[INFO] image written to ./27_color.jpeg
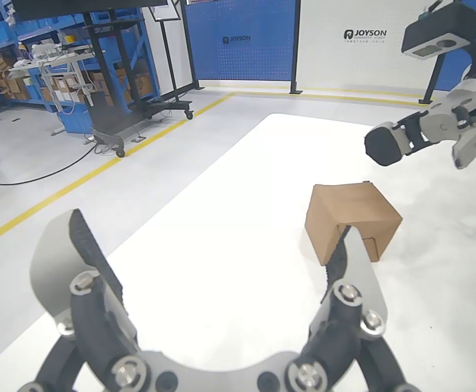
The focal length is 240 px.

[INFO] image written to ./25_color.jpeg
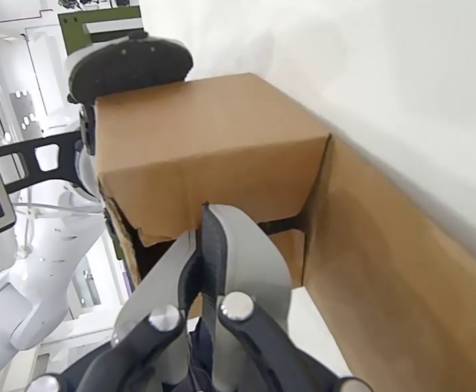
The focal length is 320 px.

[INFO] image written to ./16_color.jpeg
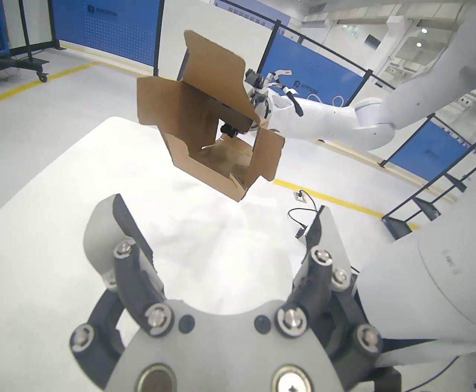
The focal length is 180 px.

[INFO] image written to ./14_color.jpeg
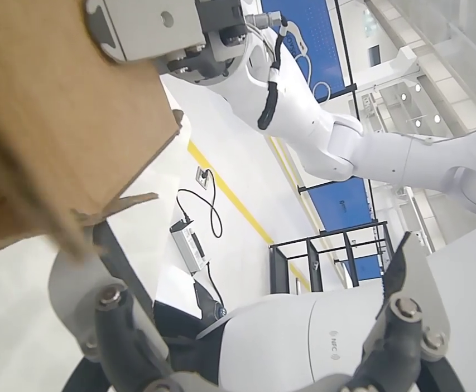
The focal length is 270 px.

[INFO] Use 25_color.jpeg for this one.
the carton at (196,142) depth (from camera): 0.11 m
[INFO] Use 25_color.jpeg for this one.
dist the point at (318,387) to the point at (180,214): 0.07 m
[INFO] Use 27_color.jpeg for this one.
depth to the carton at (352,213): 0.29 m
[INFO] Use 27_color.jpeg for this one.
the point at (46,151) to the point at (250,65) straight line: 2.65 m
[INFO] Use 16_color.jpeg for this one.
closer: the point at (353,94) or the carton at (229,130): the carton at (229,130)
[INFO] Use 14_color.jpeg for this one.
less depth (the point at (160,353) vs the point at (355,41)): the point at (160,353)
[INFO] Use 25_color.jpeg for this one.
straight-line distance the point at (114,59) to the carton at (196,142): 0.06 m
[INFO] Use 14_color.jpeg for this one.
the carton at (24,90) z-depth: 0.06 m
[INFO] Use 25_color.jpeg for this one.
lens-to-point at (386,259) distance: 0.09 m
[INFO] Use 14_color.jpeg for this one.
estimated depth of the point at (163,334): 0.75 m
